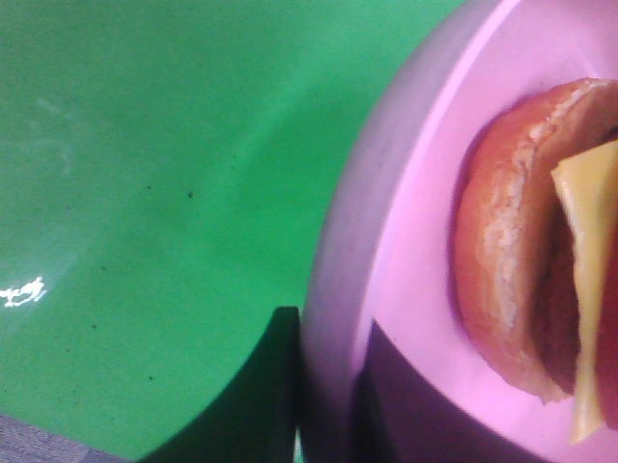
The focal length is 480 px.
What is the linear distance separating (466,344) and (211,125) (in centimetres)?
17.0

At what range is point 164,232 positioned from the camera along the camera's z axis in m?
0.25

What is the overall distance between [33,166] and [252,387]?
17.7 centimetres

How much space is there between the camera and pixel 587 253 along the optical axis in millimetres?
113

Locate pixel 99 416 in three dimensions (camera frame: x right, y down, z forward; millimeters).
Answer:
(-105, 102, 245)

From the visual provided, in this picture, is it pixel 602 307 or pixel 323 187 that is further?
pixel 323 187

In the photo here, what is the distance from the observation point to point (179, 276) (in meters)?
0.26

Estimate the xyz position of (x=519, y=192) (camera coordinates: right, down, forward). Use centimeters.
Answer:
(5.5, -0.6, 12.7)

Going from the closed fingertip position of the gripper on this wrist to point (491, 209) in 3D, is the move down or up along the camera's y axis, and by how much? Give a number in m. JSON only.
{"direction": "up", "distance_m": 0.040}

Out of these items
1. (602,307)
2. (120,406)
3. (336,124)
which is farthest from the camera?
(336,124)

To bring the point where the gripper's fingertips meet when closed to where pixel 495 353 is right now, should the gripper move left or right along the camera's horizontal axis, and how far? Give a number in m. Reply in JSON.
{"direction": "right", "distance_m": 0.044}

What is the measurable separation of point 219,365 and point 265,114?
14.6cm

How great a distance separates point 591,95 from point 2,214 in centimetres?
22.3

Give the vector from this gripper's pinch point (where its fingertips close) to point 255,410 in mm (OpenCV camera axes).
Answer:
(-13, -9, -42)

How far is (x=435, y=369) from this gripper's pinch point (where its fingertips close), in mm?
39

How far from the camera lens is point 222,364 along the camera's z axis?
280mm

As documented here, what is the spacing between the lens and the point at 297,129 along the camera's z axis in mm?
286

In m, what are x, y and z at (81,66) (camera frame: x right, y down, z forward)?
(-0.100, -0.065, 0.215)

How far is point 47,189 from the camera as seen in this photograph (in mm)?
215

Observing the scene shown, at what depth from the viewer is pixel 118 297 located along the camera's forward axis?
24.0 centimetres

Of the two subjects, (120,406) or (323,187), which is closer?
(120,406)

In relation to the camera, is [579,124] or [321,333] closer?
[321,333]

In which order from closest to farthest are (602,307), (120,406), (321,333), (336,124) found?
(321,333) → (602,307) → (120,406) → (336,124)

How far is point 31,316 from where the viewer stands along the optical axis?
219mm

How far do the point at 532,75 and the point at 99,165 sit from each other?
7.21 inches

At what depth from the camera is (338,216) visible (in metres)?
0.10

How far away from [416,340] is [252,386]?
0.07 metres
